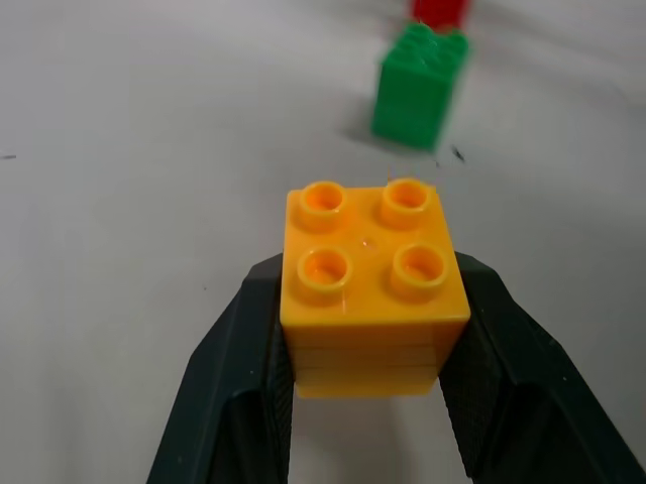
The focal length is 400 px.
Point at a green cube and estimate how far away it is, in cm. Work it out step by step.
Position in the image: (420, 70)
Edge pixels: (382, 71), (452, 95)
Apparent size = sqrt((452 - 382)^2 + (95 - 71)^2) = 74 px
Physical size: about 2.8 cm
Depth = focal length * physical size / apparent size = 400 * 2.8 / 74 = 15.1 cm
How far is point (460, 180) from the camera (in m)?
0.17
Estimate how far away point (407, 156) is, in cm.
17.3
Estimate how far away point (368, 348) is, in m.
0.07
